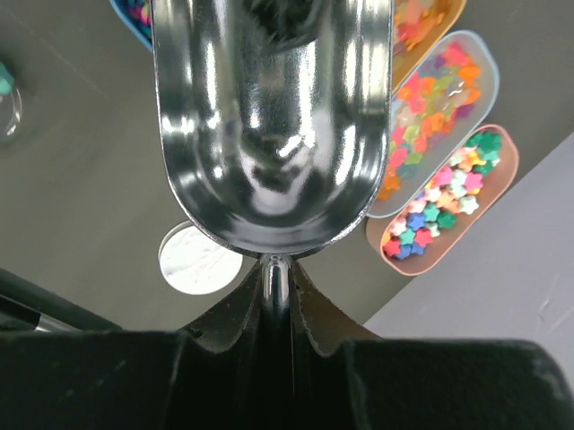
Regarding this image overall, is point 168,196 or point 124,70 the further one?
point 168,196

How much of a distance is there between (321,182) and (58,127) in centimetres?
27.4

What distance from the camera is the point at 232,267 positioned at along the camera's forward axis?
377 mm

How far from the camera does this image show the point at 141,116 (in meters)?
0.30

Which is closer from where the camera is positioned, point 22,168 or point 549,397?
point 549,397

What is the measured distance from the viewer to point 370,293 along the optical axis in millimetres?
477

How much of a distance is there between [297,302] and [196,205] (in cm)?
3.7

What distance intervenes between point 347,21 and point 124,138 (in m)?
0.26

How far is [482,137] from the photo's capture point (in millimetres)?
371

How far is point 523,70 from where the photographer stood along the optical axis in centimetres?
39.9

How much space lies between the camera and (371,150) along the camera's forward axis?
0.323 ft

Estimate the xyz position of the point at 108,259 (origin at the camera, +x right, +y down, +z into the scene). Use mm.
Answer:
(-175, 41, 343)

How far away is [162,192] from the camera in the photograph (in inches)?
13.02

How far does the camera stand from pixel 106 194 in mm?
316

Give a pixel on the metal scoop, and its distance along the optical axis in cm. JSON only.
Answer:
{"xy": [273, 117], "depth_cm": 9.5}

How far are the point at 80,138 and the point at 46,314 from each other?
0.640 ft

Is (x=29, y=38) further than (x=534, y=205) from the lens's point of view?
No

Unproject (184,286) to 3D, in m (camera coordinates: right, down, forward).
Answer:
(-0.107, 0.071, 0.368)
